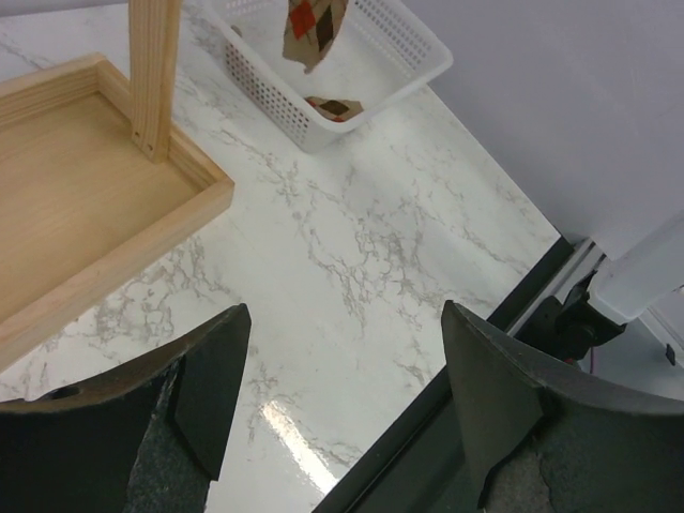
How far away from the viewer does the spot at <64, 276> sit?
427 millimetres
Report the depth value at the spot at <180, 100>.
584 millimetres
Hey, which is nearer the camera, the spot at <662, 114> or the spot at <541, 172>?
The spot at <662, 114>
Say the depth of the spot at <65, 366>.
397 millimetres
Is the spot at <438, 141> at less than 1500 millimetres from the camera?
Yes
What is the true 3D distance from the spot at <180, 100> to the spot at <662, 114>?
726 millimetres
